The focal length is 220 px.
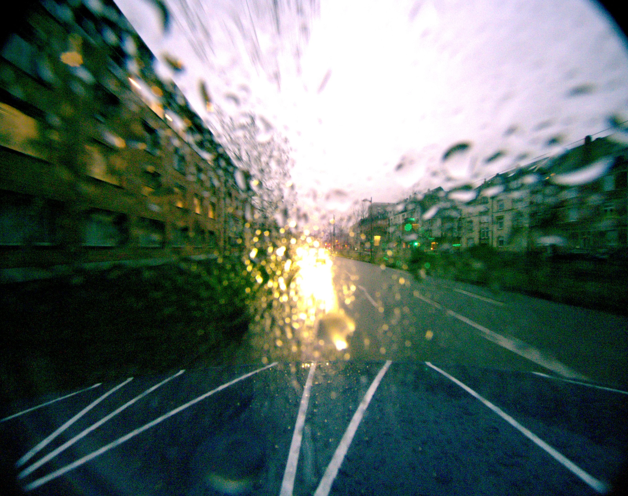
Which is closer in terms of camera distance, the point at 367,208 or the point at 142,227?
the point at 142,227

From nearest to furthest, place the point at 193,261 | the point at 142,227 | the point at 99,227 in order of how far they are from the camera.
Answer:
the point at 99,227 → the point at 142,227 → the point at 193,261

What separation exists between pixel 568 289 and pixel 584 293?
1.28 ft

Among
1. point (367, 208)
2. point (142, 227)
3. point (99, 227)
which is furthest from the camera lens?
point (367, 208)

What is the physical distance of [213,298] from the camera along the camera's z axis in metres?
6.56

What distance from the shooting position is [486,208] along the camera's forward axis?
46706 mm

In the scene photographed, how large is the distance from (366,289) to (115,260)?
13914 millimetres

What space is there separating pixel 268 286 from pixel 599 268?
17394 millimetres

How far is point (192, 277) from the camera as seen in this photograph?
10.2 metres

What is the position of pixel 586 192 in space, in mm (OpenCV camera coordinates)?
(37448, -7944, 30441)

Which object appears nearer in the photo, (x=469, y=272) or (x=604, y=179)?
(x=469, y=272)

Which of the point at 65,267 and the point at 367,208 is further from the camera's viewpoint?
the point at 367,208

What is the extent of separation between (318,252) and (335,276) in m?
10.8

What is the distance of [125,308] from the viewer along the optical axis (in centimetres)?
540

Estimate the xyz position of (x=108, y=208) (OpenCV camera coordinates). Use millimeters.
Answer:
(-11275, -2287, 12016)

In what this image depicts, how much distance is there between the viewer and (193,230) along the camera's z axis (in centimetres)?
2172

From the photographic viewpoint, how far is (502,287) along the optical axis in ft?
23.5

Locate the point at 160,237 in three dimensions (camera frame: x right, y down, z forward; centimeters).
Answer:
(-1199, -98, 1715)

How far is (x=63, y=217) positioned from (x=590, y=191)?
2089 inches

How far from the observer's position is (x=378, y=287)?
27.2 ft

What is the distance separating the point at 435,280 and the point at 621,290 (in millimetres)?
4729

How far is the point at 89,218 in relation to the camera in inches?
438

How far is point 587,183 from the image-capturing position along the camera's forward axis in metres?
30.4
